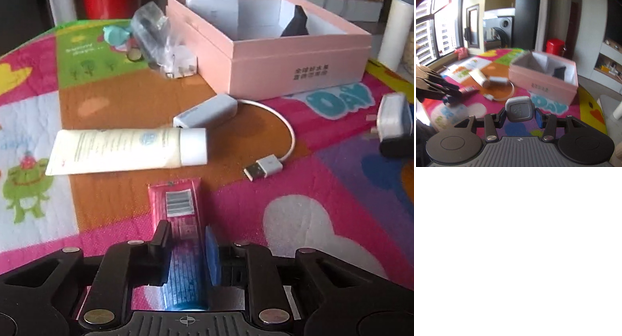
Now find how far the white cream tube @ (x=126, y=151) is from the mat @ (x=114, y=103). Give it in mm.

93

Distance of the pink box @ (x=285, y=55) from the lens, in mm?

267

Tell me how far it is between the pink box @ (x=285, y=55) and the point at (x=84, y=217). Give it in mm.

227

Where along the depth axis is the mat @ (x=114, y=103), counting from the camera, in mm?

288

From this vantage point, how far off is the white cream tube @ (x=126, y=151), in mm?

219

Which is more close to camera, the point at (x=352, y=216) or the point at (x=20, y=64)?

point at (x=352, y=216)

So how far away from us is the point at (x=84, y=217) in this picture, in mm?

194

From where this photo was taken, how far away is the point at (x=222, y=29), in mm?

375

